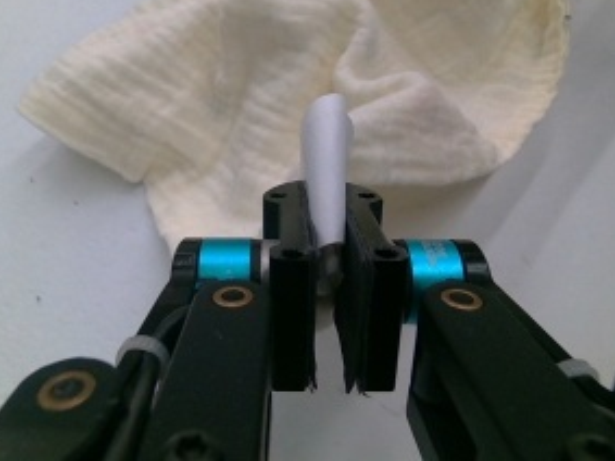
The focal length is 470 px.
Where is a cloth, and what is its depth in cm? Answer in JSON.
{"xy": [290, 20], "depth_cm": 17.8}
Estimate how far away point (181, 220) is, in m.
0.200
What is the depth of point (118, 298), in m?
0.187
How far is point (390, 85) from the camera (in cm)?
17.9
